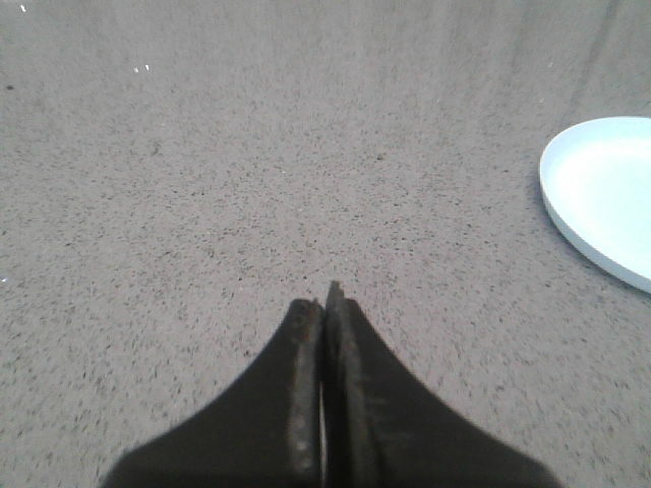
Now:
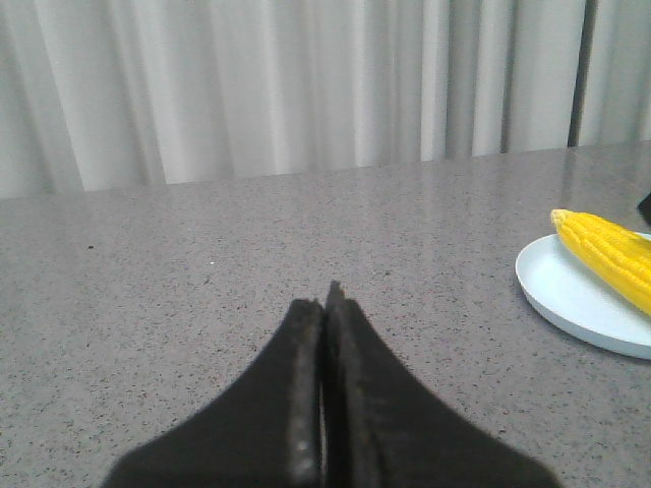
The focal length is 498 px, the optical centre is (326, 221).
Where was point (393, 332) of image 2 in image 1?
[380, 243]
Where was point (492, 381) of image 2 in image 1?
[494, 319]
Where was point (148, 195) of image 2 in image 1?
[89, 19]
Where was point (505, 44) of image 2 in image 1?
out of view
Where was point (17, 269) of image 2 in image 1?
out of view
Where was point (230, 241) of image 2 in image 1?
[190, 96]
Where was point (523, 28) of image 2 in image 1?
out of view
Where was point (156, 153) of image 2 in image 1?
out of view
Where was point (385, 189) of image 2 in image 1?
[385, 32]
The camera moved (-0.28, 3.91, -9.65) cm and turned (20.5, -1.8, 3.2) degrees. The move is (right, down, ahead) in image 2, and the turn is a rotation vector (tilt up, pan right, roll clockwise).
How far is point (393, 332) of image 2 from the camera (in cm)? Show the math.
Same point in image 1: (380, 243)
Lens distortion: small
With the camera's turn undone = (380, 243) rotated by (-20.5, 1.8, -3.2) degrees = (408, 429)
Disparity in y = 429 - 332 = 97 px
Pixels from centre = 429 - 221 = 208 px
Depth = (focal length * move down - pixels from centre * move ahead) / disparity = (498 * 3.91 - 208 * (-9.65)) / 97 = (1947.18 - (-2007.2)) / 97 = 3954.38 / 97 = 40.8 cm
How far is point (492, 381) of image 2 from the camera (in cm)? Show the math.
Same point in image 1: (494, 319)
Lens distortion: small
With the camera's turn undone = (494, 319) rotated by (-20.5, 1.8, -3.2) degrees = (550, 518)
Disparity in y = 518 - 381 = 137 px
Pixels from centre = 518 - 221 = 297 px
Depth = (focal length * move down - pixels from centre * move ahead) / disparity = (498 * 3.91 - 297 * (-9.65)) / 137 = (1947.18 - (-2866.05)) / 137 = 4813.23 / 137 = 35.1 cm
